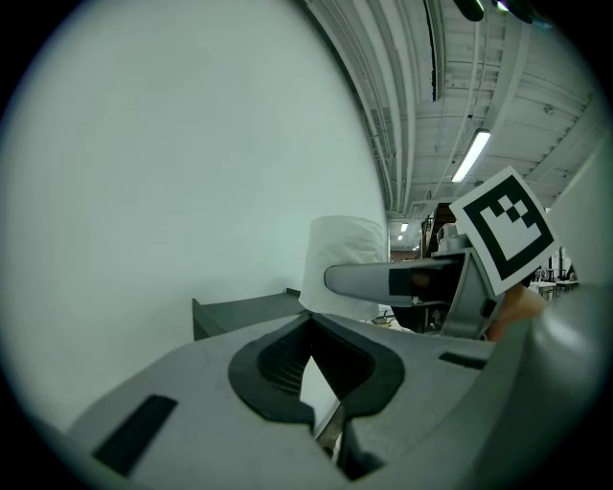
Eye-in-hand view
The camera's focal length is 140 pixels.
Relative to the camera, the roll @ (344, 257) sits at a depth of 13.6 centimetres.
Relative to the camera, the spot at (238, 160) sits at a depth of 18.4 centimetres.
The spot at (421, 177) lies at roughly 214.1 centimetres from the camera.
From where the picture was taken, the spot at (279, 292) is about 26.4 centimetres away.
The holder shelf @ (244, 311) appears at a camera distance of 15.4 centimetres.
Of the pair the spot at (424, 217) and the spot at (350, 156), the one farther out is the spot at (424, 217).
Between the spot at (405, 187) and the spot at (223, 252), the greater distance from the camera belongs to the spot at (405, 187).
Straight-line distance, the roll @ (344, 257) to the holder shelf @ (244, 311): 12.9 centimetres.
